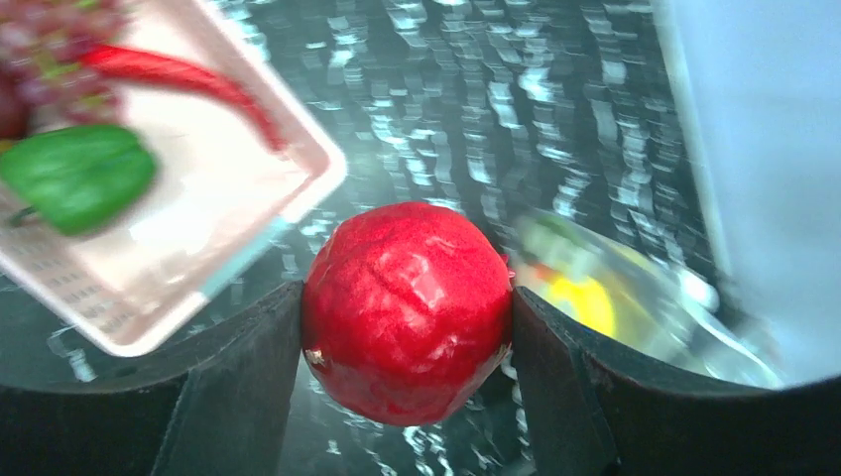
Would the red fruit located at (402,288) go between two walls 4 cm apart? Return a boolean.
False
what depth is the red fruit located at (402,288) at
Report lengths in cm. Number only.
11.9
